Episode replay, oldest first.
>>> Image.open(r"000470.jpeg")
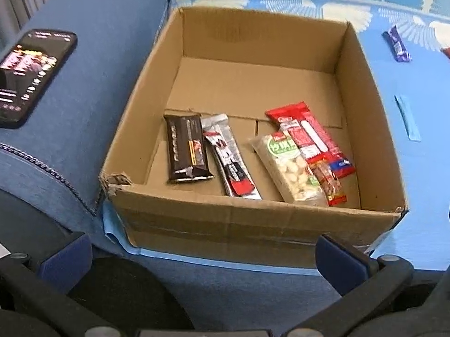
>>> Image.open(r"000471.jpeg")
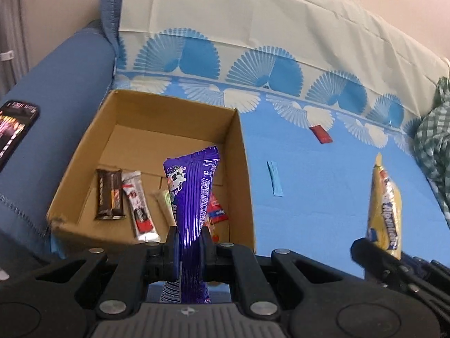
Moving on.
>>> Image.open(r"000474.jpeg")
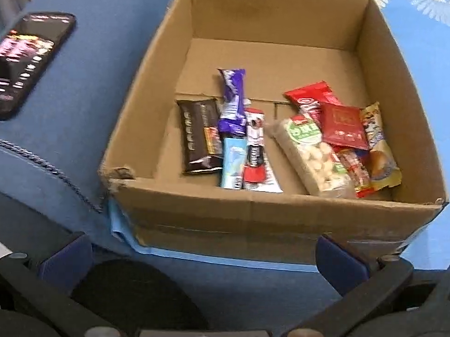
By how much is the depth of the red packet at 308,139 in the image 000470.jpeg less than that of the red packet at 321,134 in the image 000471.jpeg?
30.3 centimetres.
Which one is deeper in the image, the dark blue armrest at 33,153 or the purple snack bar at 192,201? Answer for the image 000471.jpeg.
The dark blue armrest.
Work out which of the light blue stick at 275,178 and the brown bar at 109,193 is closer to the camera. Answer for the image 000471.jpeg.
The brown bar.
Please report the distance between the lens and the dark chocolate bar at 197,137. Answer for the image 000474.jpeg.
Roughly 37.9 centimetres.
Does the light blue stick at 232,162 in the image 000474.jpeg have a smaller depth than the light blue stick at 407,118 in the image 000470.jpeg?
Yes.
